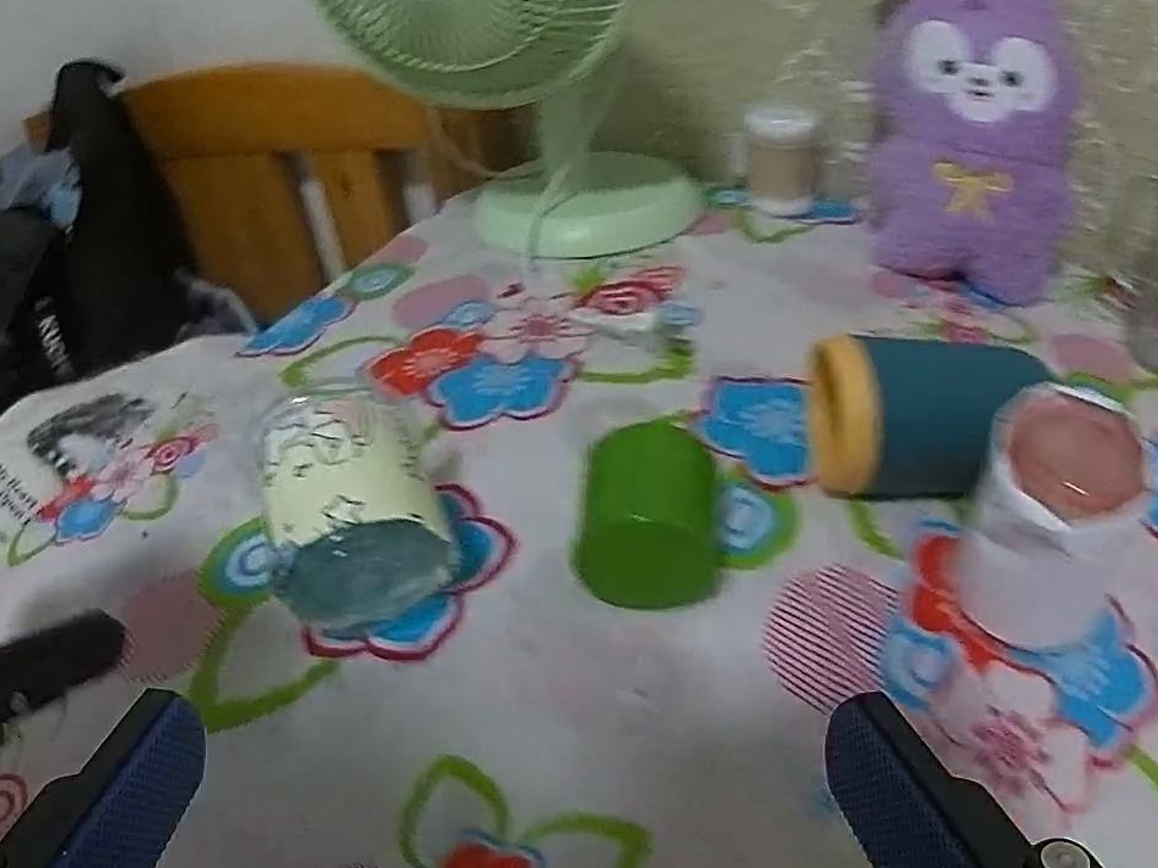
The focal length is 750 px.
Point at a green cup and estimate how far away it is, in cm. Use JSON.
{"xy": [650, 546], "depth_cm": 24.6}
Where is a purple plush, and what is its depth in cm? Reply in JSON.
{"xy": [975, 78], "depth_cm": 33.5}
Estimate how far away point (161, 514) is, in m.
0.35
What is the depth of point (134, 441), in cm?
40.4
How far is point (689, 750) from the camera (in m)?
0.23
